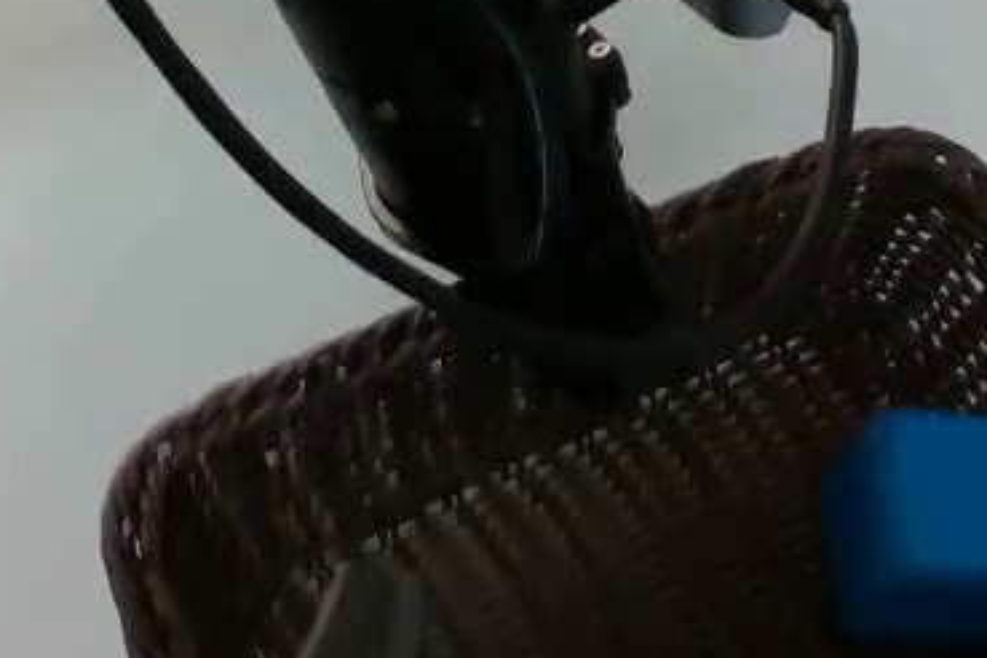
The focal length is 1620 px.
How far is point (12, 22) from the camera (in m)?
0.626
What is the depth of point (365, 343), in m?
0.475
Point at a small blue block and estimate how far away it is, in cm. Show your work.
Position in the image: (948, 514)
Opposite edges: (954, 415), (954, 645)
Apparent span = 645 − 415 = 230 px
Physical span ≈ 6.9 cm
Depth = focal length × physical span / apparent span = 1620 × 6.9 / 230 = 48.6 cm
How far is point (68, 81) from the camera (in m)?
0.611
